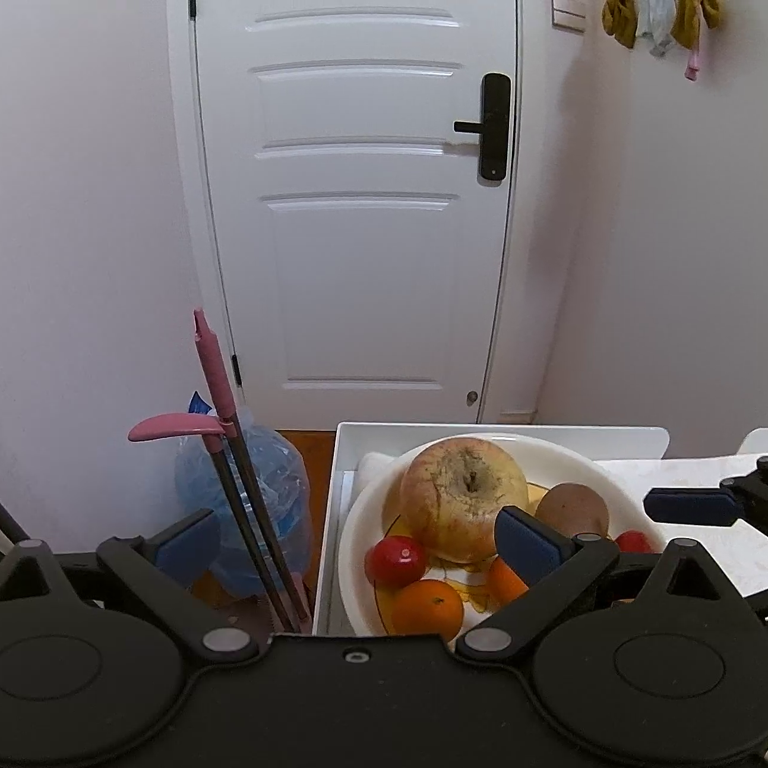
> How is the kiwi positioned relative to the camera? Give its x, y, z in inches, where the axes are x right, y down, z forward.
[4.9, 2.2, 9.4]
